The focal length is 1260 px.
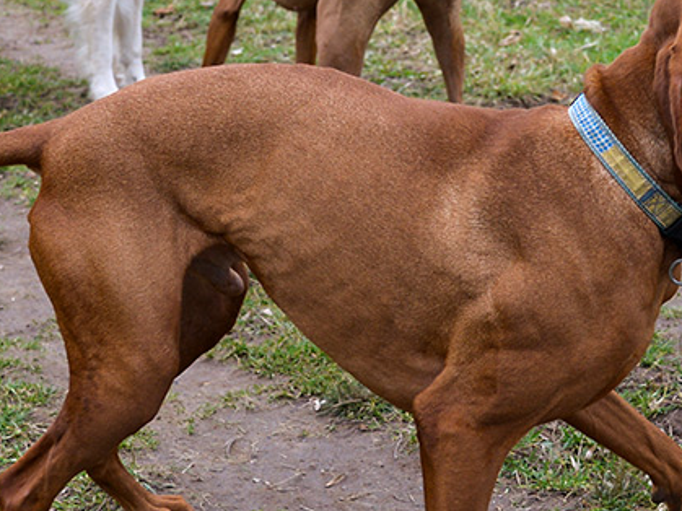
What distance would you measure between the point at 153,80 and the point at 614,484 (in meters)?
1.74

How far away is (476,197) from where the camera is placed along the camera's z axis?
2.66 meters

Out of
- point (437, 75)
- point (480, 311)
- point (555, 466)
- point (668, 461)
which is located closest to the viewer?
point (480, 311)

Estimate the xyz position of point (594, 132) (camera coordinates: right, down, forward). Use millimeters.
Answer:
(531, -257, 2638)

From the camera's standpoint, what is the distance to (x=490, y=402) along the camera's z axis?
2.53m

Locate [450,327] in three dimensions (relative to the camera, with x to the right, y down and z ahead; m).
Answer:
(0.23, 0.15, 2.65)

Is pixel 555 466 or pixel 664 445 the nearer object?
pixel 664 445

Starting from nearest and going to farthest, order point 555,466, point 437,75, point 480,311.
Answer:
point 480,311 → point 555,466 → point 437,75

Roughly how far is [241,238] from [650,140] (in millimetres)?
897

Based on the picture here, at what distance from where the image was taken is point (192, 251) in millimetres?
2794

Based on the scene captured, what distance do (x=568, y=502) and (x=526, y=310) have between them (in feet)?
4.00

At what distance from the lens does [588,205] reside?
258 centimetres

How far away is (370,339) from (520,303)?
15.0 inches

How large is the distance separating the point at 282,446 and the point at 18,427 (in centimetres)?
81

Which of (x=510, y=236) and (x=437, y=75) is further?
(x=437, y=75)

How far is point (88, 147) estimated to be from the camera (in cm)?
273

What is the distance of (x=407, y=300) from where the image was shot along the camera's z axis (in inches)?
105

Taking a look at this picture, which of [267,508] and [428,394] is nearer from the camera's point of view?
[428,394]

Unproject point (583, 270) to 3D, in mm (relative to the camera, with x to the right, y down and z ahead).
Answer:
(488, 31, 2531)

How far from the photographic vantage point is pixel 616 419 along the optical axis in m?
3.11

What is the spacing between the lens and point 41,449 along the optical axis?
296 centimetres

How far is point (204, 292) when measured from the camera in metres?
3.11

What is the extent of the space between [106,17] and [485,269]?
4.58 metres
